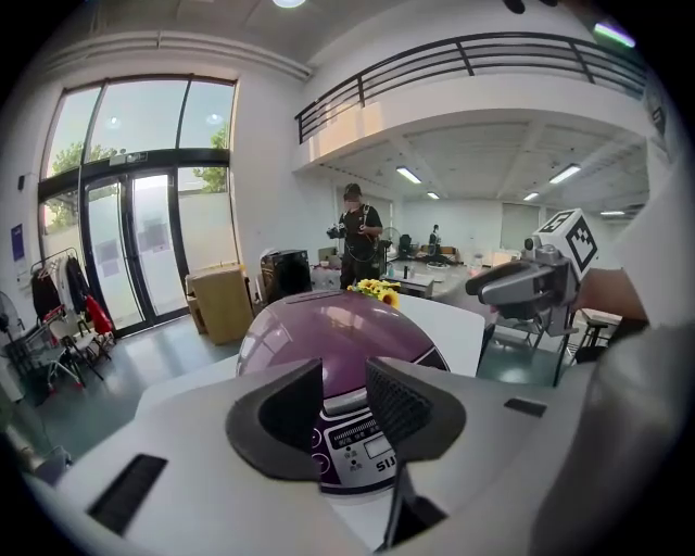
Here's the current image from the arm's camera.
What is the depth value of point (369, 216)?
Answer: 5.9 ft
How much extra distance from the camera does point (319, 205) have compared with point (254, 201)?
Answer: 3.6 ft
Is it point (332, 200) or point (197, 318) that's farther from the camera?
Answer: point (332, 200)
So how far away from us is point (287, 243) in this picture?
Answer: 10.5 ft
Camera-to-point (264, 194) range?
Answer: 8.7 ft
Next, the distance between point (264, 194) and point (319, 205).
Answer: 4.4 ft
